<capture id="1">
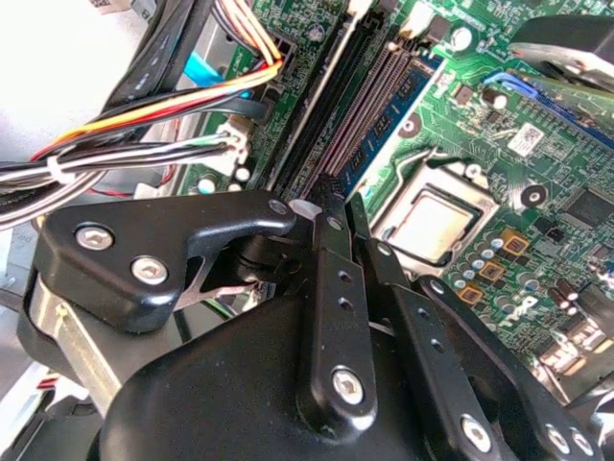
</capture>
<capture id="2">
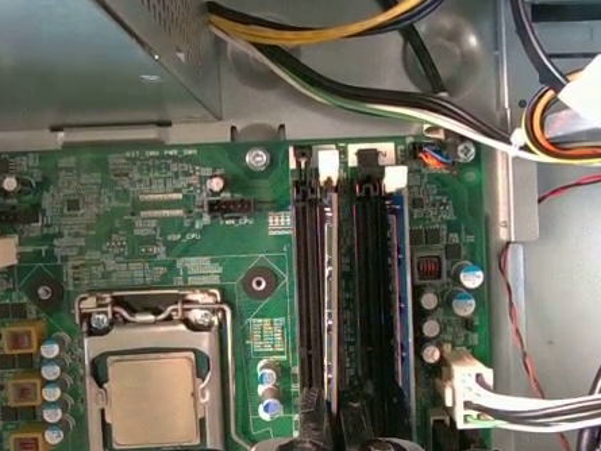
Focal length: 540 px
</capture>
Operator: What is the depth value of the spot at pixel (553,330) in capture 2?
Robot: 21 cm
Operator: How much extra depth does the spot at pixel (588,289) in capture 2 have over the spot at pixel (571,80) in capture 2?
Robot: 8 cm
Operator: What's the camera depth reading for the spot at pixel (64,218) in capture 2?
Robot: 19 cm
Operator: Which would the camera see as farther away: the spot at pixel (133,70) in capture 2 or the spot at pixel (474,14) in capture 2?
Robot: The spot at pixel (474,14) in capture 2
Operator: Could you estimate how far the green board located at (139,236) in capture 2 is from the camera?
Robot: 19 cm
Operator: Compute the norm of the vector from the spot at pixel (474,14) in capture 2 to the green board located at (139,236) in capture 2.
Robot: 15 cm
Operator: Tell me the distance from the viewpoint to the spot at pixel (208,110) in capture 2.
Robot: 17 cm
